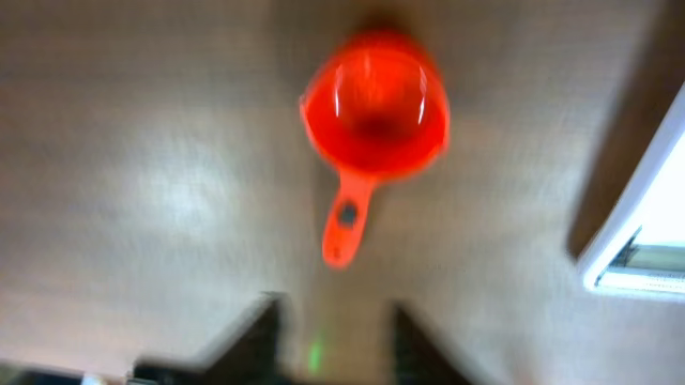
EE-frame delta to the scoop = 0.016 metres right; 0.036 metres up; 0.096 metres forward
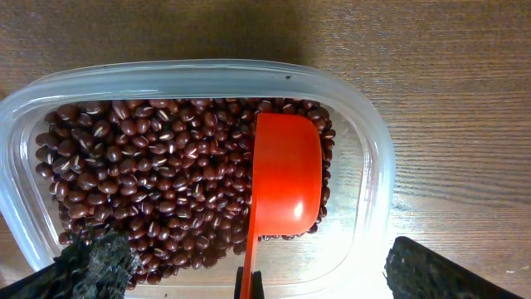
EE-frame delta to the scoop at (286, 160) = 0.009 metres right; 0.022 metres up; 0.025 metres forward
